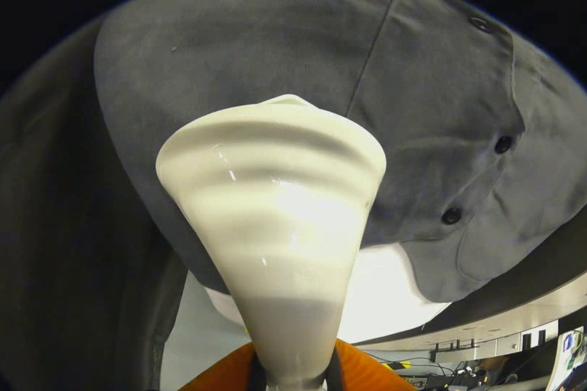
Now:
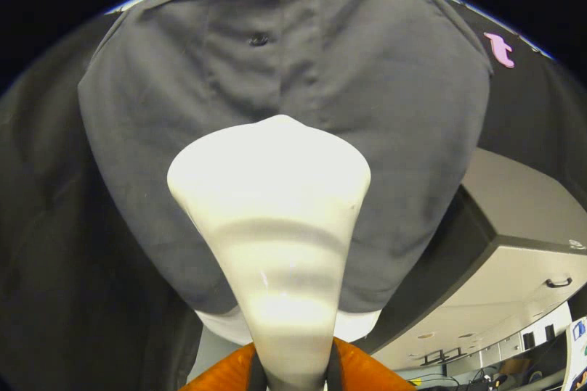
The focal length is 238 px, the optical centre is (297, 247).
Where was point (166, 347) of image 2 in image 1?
[142, 307]
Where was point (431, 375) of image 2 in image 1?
[419, 359]
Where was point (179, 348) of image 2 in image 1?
[156, 308]
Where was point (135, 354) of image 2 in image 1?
[107, 317]
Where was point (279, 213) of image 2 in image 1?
moved
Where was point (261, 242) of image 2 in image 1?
moved
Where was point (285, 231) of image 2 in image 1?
moved
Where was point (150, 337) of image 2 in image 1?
[125, 297]
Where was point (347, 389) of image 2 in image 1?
on the gripper
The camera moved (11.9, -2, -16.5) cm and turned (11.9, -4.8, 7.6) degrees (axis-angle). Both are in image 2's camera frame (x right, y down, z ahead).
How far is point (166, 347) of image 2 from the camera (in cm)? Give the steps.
Match in image 1: (142, 307)
Lens distortion: too large to triangulate
Depth by eye ≈ 105.6 cm
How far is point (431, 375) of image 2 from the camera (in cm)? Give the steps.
Match in image 1: (419, 359)
Lens distortion: too large to triangulate
Depth by eye ≈ 106.4 cm
